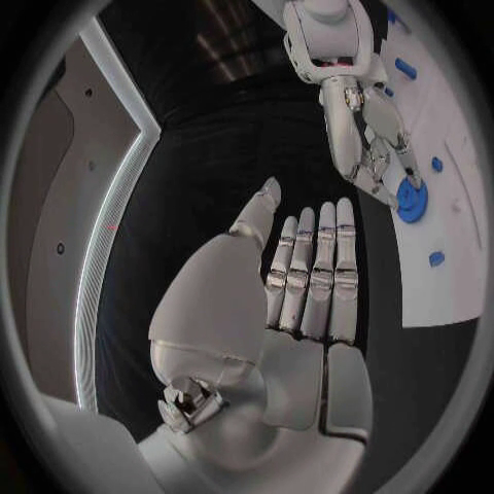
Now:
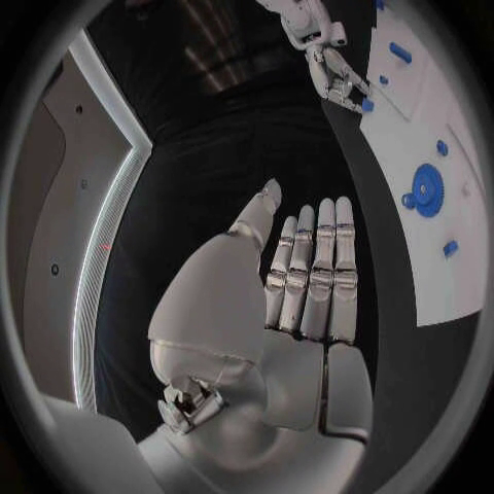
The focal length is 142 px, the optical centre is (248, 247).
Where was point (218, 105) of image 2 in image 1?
[228, 95]
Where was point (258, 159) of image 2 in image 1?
[266, 152]
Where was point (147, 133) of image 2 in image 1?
[156, 117]
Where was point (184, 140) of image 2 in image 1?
[193, 127]
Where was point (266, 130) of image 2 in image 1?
[275, 123]
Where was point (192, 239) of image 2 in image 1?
[198, 225]
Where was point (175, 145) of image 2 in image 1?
[184, 132]
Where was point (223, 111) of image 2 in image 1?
[233, 101]
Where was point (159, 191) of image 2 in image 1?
[166, 177]
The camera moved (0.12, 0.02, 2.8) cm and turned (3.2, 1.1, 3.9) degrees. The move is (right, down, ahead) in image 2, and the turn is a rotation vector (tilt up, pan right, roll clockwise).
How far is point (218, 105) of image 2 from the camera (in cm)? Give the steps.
In image 1: (228, 95)
Lens distortion: too large to triangulate
Depth: about 111.0 cm
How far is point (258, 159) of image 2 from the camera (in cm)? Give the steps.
In image 1: (266, 152)
Lens distortion: too large to triangulate
Depth: about 83.8 cm
